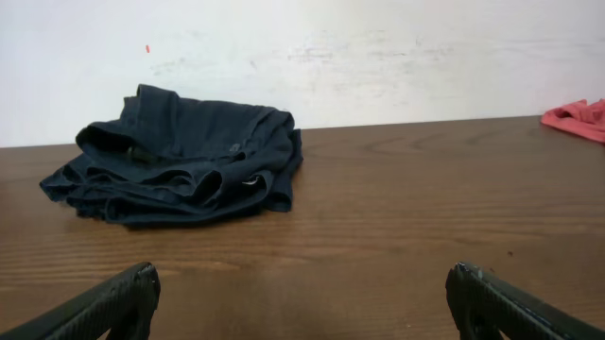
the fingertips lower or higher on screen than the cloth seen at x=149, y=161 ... lower
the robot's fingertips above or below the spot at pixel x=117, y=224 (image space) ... below
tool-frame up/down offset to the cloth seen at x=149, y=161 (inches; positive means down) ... 4
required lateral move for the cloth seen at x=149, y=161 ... left
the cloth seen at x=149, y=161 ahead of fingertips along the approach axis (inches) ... 11
